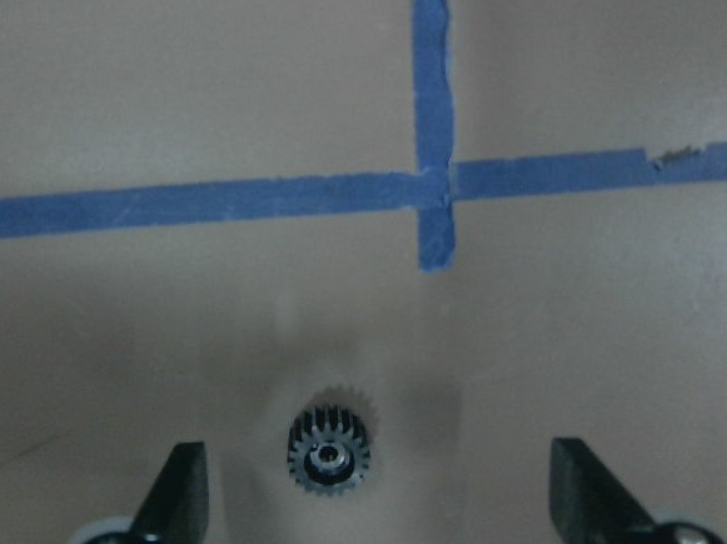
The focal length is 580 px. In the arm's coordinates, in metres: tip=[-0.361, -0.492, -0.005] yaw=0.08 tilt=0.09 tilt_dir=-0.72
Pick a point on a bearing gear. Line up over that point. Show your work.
Bearing gear: pixel (328, 440)
Going straight down, the gripper lands at: (374, 454)
Offset right in the picture ≈ -0.012 m
Offset up in the picture ≈ 0.007 m
Picture right, in the arm's axes = (cos(yaw), sin(yaw)) = (cos(0.08), sin(0.08)) = (0.997, 0.080)
Picture up, in the arm's axes = (-sin(yaw), cos(yaw)) = (-0.080, 0.997)
Move = offset right · picture right + offset up · picture up = -0.012 · (0.997, 0.080) + 0.007 · (-0.080, 0.997) = (-0.013, 0.006) m
Target = tip + move = (-0.361, -0.492) + (-0.013, 0.006) = (-0.374, -0.486) m
Distance to move = √((-0.013)² + 0.006²) = 0.014 m
Already lined up (within 0.02 m)? 0.014 < 0.02, so yes
